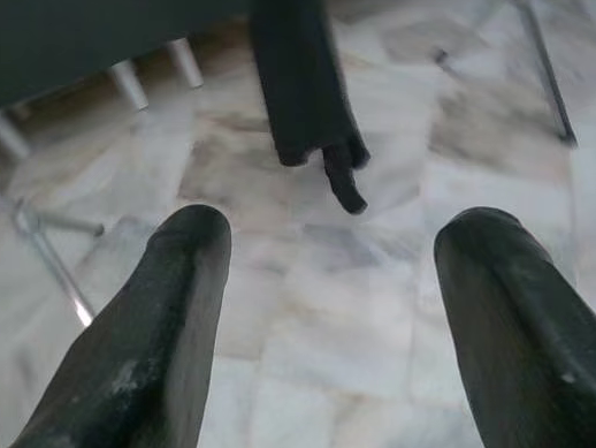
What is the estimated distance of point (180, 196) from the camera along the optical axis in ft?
3.850

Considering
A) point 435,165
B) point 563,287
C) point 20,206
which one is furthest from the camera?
point 435,165

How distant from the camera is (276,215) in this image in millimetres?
1063

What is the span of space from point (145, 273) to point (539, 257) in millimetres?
65

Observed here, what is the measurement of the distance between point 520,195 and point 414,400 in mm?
483

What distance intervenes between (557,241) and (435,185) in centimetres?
26.5

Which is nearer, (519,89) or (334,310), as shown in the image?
(334,310)

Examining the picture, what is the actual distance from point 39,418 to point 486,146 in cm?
111.7

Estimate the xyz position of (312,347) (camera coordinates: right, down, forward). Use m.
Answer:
(0.026, 0.226, 0.853)

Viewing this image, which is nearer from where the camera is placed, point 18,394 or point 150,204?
point 18,394

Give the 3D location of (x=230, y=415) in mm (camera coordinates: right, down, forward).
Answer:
(-117, 332, 806)

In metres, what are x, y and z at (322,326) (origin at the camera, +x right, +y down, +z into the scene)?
(0.046, 0.192, 0.873)

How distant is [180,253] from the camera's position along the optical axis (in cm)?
7.7

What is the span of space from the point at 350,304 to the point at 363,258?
10.5 centimetres

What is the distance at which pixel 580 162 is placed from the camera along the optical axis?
97.7 cm

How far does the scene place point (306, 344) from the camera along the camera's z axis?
0.859m

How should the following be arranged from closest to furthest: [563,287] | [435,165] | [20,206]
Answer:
[563,287], [20,206], [435,165]

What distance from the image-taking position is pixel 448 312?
10.1cm

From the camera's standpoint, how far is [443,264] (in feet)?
0.338

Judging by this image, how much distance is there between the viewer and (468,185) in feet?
3.281

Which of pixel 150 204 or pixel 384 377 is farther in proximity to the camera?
pixel 150 204

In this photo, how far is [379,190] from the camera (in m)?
1.045

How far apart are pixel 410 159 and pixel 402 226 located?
19.8cm
